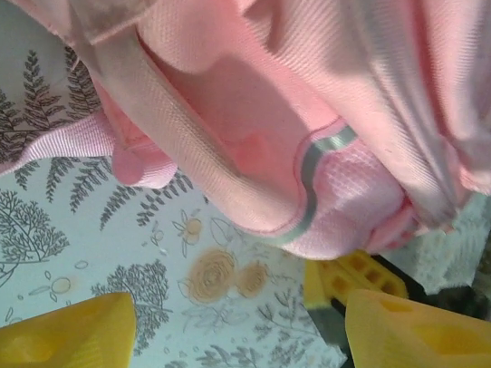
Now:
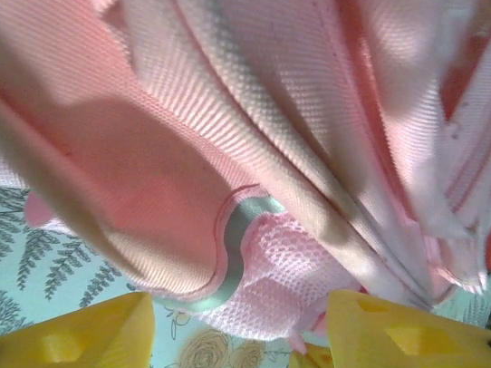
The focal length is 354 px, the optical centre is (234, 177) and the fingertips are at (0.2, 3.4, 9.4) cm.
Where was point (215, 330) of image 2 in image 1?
[221, 251]
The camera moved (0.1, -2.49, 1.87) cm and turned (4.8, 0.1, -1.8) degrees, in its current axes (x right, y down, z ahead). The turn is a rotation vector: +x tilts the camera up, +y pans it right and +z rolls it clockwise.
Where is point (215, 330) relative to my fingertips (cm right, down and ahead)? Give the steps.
Same point in image 1: (221, 251)
Lens distortion: small
With the camera's turn undone = (221, 251) rotated by (-4.8, -0.1, 1.8) degrees = (217, 282)
Disparity in y = 282 - 330 = -48 px
Pixels from centre = 282 - 177 = 105 px
Depth = (focal length * move down - pixels from centre * move ahead) / disparity = (354 * (-2.49) - 105 * 1.87) / (-48) = (-881.46 - 196.35) / (-48) = -1077.81 / (-48) = 22.5 cm
Right of the camera = (x - centre x) * depth / focal length = (215 - 234) * 22.5 / 354 = -1.2 cm
Down from the camera = (y - centre y) * depth / focal length = (330 - 177) * 22.5 / 354 = 9.7 cm
Offset = (right, down, depth) - fingertips = (-1.2, 9.7, 22.5) - (0.2, 3.4, 9.4) = (-1.4, 6.3, 13.1) cm
Is that point where the fingertips would close? no
